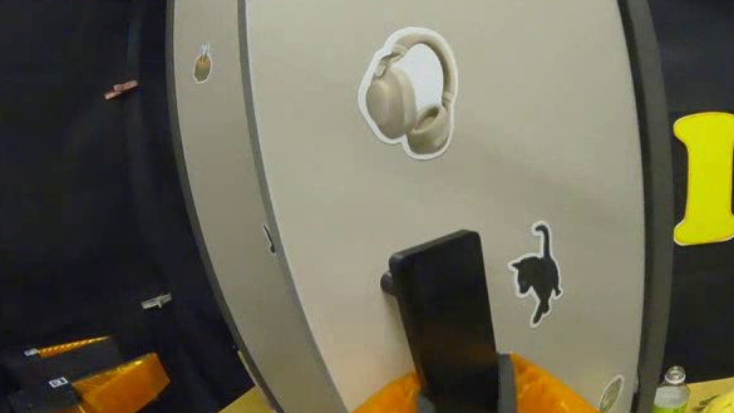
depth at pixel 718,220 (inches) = 18.2
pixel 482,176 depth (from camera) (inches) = 5.3
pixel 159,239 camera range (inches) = 36.7
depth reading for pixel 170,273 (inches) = 36.8
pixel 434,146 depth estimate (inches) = 5.1
